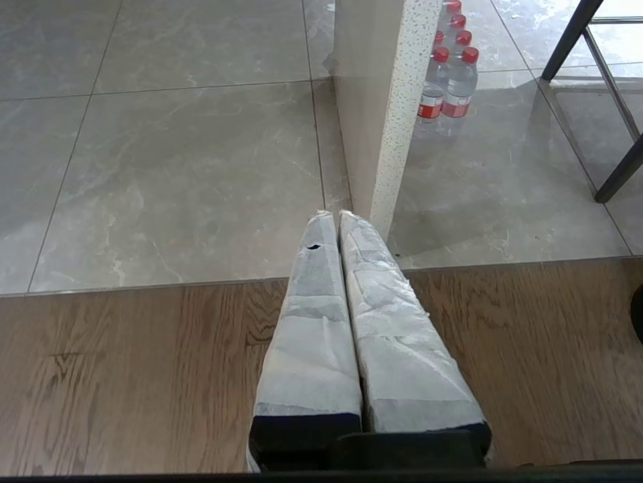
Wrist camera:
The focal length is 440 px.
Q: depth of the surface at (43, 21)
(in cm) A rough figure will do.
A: 138 cm
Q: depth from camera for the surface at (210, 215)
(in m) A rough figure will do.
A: 0.95 m
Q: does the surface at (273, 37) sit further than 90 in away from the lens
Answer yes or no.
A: No
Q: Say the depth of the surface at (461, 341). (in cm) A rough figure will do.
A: 81 cm
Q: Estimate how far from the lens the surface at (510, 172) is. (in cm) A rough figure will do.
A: 104 cm
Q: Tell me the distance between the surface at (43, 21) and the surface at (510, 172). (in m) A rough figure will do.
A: 1.50 m
